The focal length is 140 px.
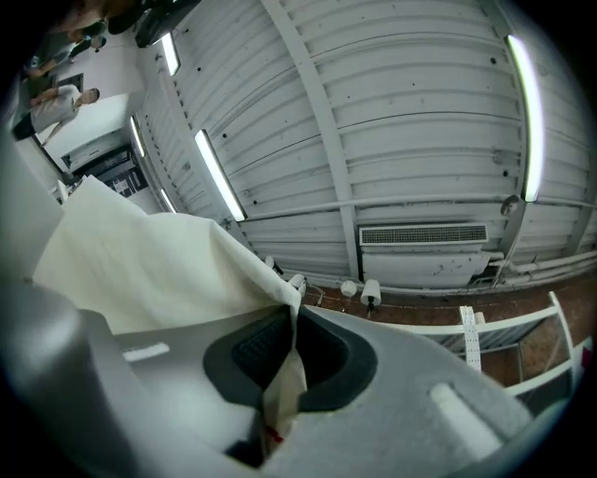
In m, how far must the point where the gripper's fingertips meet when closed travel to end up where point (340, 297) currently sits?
1.789

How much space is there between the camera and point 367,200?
1076mm

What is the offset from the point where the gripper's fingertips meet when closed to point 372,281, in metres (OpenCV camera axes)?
(0.632, 0.321, 0.921)

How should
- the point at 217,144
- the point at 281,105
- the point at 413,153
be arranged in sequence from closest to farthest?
the point at 413,153 < the point at 281,105 < the point at 217,144

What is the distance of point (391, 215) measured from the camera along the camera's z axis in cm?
125.6

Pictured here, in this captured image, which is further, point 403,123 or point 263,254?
point 263,254

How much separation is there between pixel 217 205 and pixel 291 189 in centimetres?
156.2

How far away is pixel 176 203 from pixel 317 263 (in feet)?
12.157

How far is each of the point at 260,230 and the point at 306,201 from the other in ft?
3.455

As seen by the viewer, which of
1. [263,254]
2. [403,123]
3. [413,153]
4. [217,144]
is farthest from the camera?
[263,254]

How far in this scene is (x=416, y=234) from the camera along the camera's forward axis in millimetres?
1003

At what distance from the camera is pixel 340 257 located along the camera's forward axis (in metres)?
1.891

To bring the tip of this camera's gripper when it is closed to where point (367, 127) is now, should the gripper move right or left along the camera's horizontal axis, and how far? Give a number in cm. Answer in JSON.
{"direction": "right", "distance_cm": 59.4}

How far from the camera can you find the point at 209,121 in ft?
4.745

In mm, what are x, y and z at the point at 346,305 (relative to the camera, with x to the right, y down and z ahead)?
(605, 836, 1514)

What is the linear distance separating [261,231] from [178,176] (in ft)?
8.072

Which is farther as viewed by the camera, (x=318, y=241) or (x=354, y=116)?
(x=318, y=241)

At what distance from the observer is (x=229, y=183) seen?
147.2 centimetres

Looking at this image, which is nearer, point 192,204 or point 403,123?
point 403,123

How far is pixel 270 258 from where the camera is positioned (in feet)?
5.145

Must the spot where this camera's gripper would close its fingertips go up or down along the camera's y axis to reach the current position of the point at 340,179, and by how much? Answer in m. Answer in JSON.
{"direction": "up", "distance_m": 0.531}

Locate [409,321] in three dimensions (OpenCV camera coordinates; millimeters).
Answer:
(1143, 869, 1056)

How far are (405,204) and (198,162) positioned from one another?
2.920 m

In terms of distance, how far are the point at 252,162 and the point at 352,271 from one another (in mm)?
1825

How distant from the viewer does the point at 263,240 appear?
2.440 meters

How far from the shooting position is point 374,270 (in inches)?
53.11

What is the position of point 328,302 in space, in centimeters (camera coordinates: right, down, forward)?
(41.2, 83.6, 161.8)
